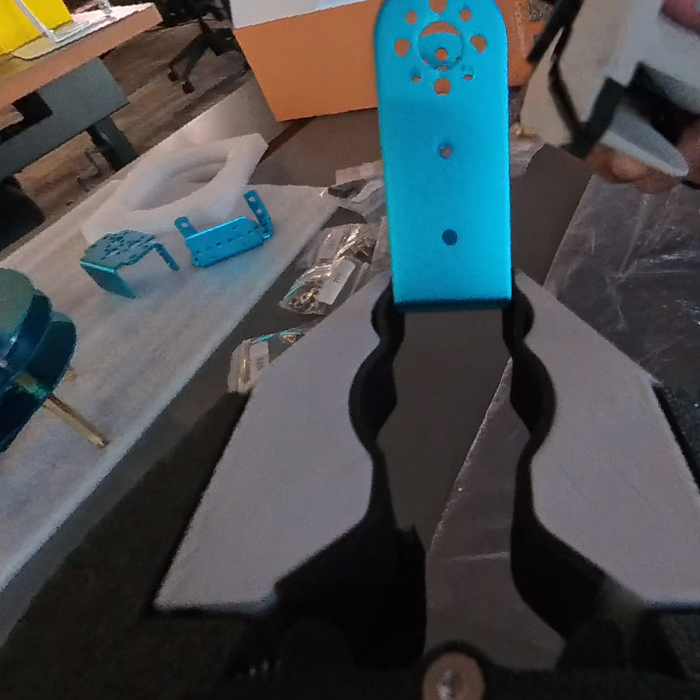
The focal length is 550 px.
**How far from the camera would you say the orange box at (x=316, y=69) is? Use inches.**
19.3 in or so.

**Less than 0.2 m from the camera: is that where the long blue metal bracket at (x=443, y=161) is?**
yes

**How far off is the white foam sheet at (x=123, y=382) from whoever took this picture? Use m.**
It's roughly 0.341 m from the lens.

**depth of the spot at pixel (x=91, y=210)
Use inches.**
Depth: 21.4 in.

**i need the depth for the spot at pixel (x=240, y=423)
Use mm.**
It's about 92 mm away.

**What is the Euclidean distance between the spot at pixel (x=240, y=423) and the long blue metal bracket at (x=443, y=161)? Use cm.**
Around 6.2 cm.

